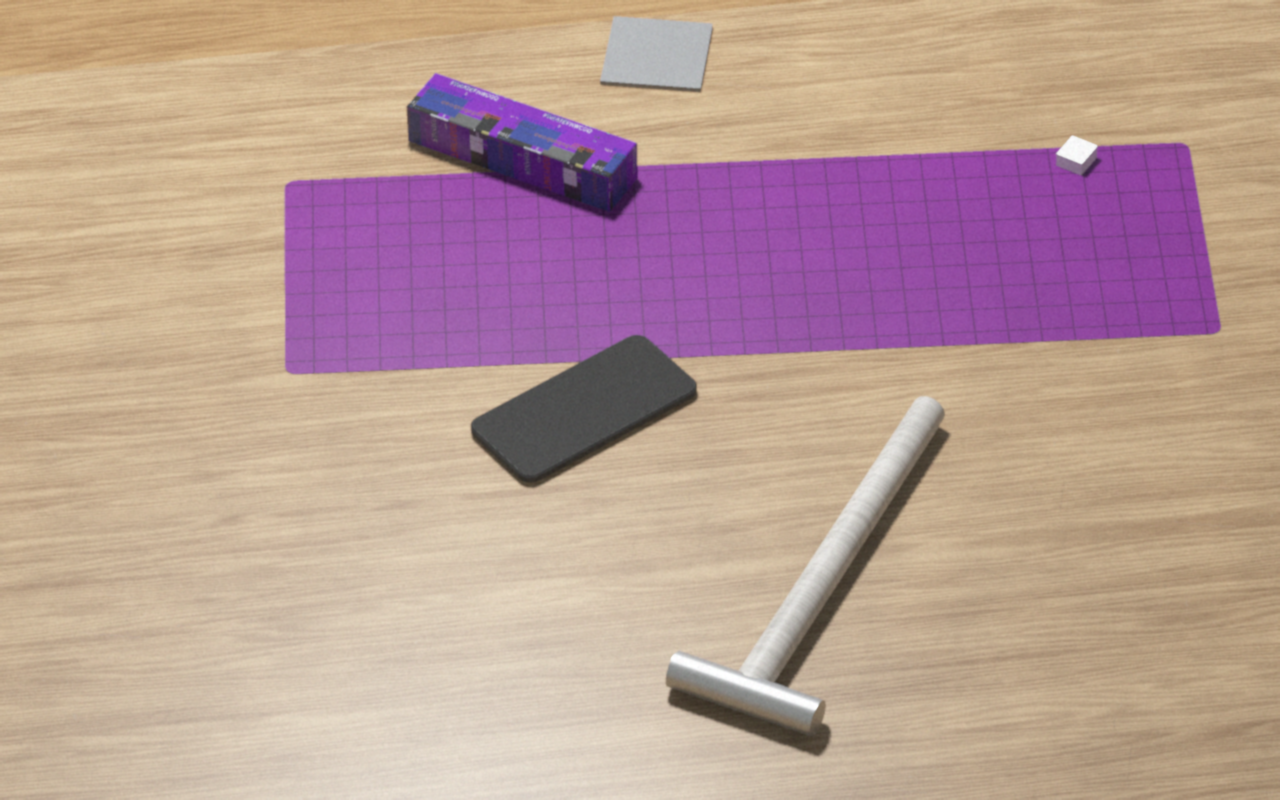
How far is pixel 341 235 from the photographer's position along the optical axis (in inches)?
169.44

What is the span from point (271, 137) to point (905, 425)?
59.2 cm

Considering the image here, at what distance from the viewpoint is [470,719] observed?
12.935 ft

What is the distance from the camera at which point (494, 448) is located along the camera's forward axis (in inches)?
162.36

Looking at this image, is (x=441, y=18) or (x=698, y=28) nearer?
(x=698, y=28)

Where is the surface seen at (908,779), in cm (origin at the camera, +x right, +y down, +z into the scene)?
(18.3, 25.9, 389.6)

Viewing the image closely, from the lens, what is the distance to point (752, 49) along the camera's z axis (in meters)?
4.45

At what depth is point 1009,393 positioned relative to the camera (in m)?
4.17

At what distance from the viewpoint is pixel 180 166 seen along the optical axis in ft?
14.32

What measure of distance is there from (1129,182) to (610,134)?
39.6cm

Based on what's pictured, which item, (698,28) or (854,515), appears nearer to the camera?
(854,515)

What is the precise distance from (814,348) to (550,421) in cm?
21.1

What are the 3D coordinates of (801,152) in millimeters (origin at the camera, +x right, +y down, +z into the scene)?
(124, -189, 4365)

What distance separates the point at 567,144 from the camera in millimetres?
4319

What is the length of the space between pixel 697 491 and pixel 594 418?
0.331 feet

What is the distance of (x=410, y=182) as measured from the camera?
171.10 inches
